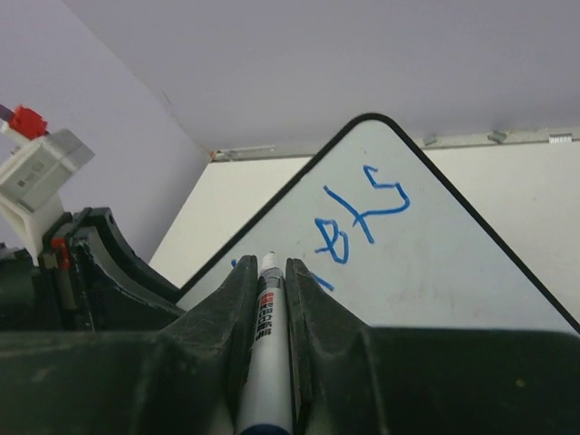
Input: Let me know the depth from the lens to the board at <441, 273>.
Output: 30.6 cm
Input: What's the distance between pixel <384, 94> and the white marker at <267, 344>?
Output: 58.2 cm
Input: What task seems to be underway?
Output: Writing on a whiteboard
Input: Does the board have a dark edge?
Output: Yes, it does
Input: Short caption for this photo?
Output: Robot gripper holding a marker at a whiteboard
